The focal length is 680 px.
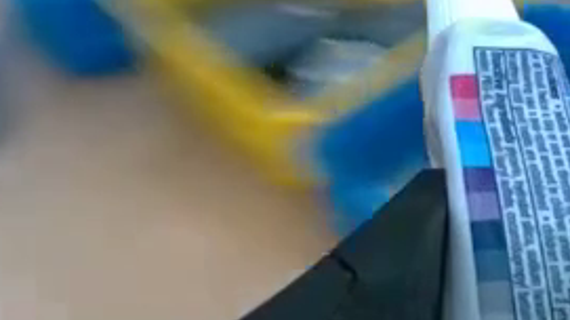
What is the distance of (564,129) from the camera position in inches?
3.75

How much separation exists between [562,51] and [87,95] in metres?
0.226

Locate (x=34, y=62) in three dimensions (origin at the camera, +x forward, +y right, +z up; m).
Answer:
(0.367, -0.120, 0.050)

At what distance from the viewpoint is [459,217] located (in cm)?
9.0

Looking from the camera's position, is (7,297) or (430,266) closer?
(430,266)

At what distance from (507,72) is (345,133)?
0.477ft

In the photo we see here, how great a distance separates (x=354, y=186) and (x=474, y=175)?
14.7 centimetres

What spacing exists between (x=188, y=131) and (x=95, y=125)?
4.1cm

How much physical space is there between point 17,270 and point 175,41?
101 mm

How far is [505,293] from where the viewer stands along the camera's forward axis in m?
0.083

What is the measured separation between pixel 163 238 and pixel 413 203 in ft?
0.687

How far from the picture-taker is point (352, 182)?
24.2cm

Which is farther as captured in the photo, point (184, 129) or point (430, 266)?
point (184, 129)

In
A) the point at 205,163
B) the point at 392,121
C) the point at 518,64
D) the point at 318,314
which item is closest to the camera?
the point at 318,314

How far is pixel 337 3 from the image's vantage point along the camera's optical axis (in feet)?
1.153

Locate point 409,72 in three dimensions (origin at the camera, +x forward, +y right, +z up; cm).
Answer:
(26.6, 4.9, 3.4)

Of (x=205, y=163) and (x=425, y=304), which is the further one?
(x=205, y=163)

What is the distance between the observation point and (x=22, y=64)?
36.6cm

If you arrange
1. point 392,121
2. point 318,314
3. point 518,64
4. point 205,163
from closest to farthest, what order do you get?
1. point 318,314
2. point 518,64
3. point 392,121
4. point 205,163

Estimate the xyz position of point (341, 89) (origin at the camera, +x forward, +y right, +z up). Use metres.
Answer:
(0.297, 0.025, 0.030)

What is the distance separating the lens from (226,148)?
12.73 inches

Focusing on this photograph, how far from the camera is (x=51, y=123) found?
0.336 m

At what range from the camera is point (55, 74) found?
360mm
